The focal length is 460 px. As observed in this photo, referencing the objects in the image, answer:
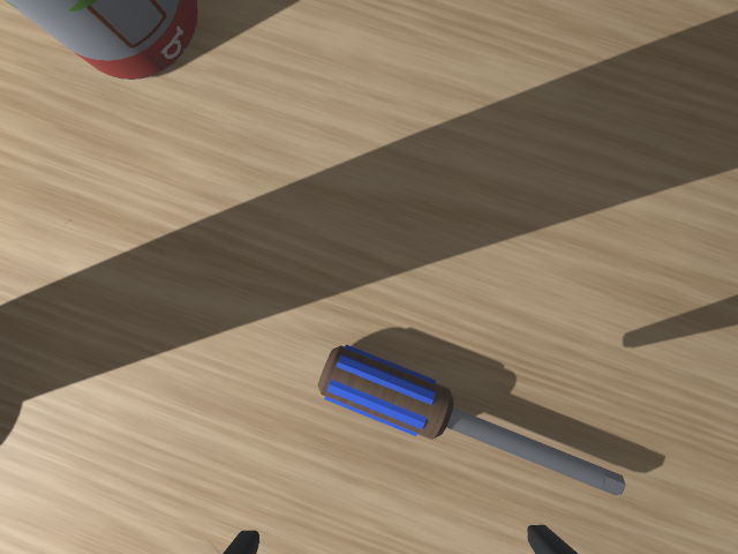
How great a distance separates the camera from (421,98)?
0.225 m

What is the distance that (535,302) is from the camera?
0.220 metres

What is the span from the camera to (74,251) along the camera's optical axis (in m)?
0.231

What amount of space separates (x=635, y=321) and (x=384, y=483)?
143mm

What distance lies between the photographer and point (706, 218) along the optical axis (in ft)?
0.714

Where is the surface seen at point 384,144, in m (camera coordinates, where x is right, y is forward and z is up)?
(0.008, 0.225, 0.065)

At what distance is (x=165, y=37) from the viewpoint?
0.689ft

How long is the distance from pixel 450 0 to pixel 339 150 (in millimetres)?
92

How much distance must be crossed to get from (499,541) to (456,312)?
0.111 meters

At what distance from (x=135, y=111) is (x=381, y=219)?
0.447ft

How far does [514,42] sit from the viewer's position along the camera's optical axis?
224mm

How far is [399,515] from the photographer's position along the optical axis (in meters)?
0.221

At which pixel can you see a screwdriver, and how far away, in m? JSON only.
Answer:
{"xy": [435, 412], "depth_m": 0.197}

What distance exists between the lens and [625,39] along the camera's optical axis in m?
0.221

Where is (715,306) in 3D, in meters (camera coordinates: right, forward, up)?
(0.164, 0.216, -0.014)
